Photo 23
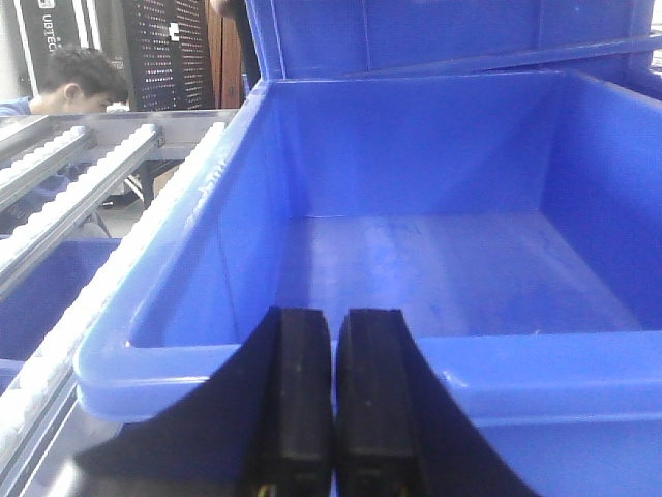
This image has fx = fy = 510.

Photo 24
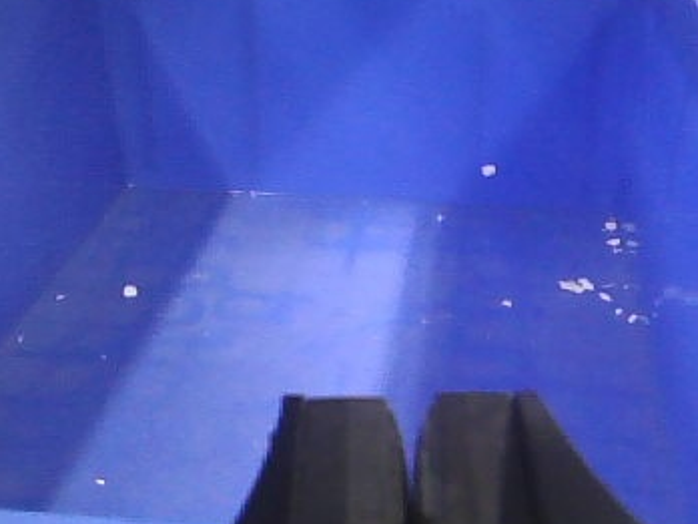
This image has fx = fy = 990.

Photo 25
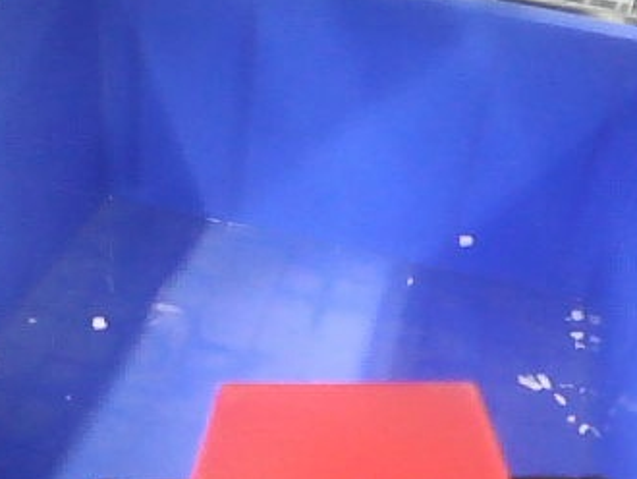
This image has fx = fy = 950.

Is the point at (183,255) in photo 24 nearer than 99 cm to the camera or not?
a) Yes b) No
a) Yes
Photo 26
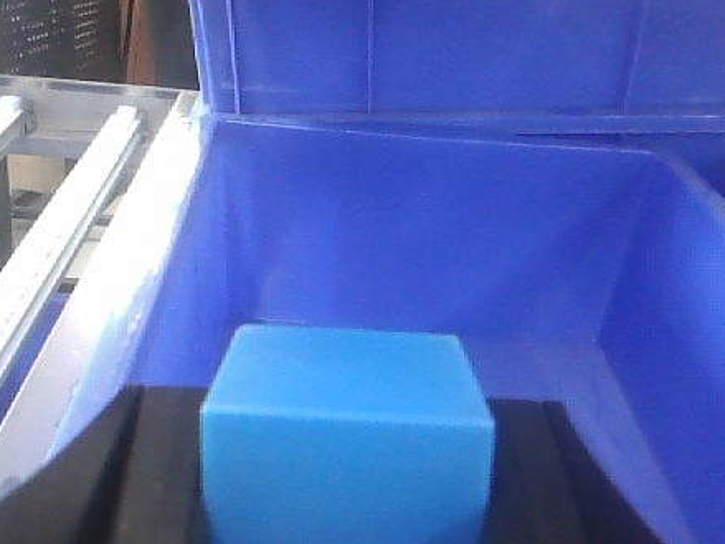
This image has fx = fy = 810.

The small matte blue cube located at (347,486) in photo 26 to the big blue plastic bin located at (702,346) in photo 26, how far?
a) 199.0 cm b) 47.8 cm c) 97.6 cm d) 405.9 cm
b) 47.8 cm
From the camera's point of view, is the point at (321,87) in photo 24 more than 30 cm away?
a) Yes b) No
a) Yes
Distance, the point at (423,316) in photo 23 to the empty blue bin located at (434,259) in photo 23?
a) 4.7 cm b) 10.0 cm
b) 10.0 cm
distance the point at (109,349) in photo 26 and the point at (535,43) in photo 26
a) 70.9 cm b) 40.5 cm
b) 40.5 cm
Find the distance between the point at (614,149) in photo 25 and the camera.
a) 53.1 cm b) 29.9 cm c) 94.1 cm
a) 53.1 cm
